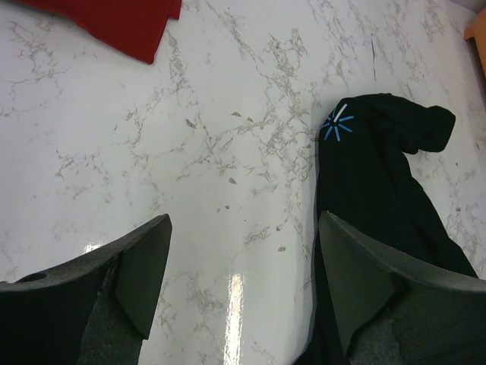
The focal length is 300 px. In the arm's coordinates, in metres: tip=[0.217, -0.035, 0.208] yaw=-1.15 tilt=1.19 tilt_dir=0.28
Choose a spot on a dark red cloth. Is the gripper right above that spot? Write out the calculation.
Dark red cloth: pixel (130, 26)
Going straight down, the gripper lands at: (186, 249)
Error right in the image ≈ -0.085 m
Error up in the image ≈ 0.256 m
Image right, in the arm's axes = (cos(yaw), sin(yaw)) = (cos(-1.15), sin(-1.15)) = (0.408, -0.913)
Image up, in the arm's axes = (-sin(yaw), cos(yaw)) = (0.913, 0.408)
Move = error right × image right + error up × image up = -0.085 × (0.408, -0.913) + 0.256 × (0.913, 0.408) = (0.199, 0.182) m
Goal = tip + move = (0.217, -0.035) + (0.199, 0.182) = (0.416, 0.147) m
Length of the move = √(0.199² + 0.182²) = 0.270 m
Lined up (within 0.02 m)? 0.270 ≥ 0.02, so no
